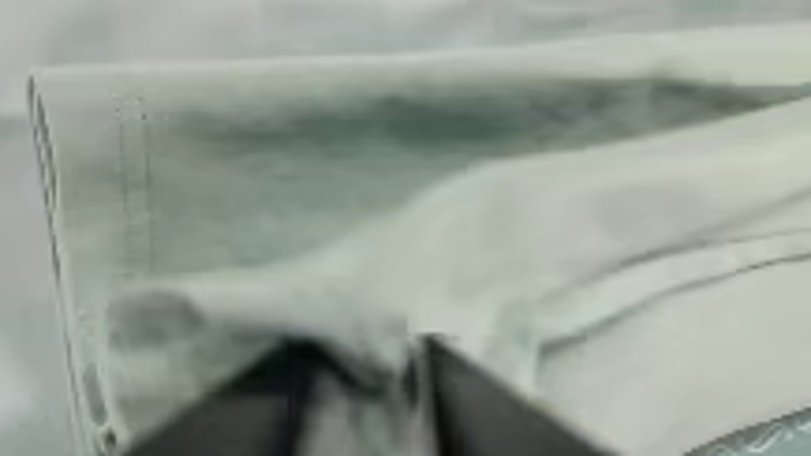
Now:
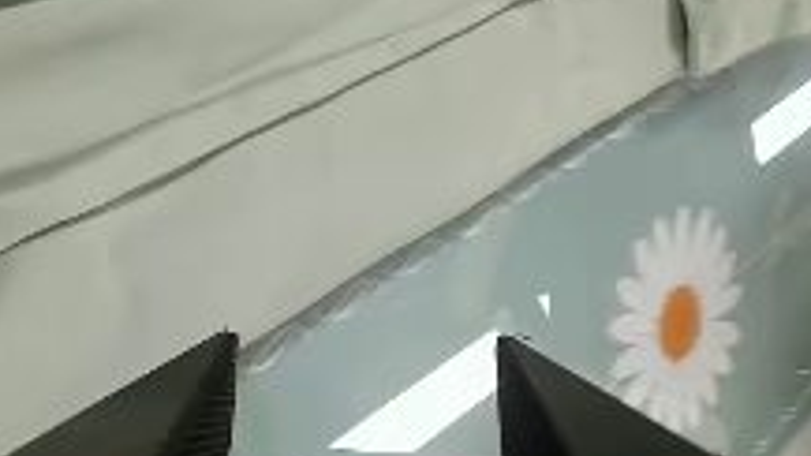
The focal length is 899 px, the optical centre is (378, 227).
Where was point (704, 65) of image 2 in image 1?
out of view
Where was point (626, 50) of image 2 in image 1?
out of view
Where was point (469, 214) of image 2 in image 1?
[761, 432]
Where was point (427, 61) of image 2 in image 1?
[758, 270]
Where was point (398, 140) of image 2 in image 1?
[716, 338]
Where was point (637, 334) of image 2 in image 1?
out of view
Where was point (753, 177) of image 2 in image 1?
out of view
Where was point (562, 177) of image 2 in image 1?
out of view
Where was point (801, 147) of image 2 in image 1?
out of view
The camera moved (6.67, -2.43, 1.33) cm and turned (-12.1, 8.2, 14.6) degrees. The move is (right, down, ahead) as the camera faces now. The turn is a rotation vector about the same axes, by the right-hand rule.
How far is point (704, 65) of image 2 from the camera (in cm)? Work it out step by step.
Same point in image 1: out of view, so can't triangulate
Estimated depth ≈ 45.3 cm
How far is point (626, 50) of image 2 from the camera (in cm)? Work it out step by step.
Same point in image 1: out of view, so can't triangulate
Estimated depth ≈ 41.2 cm
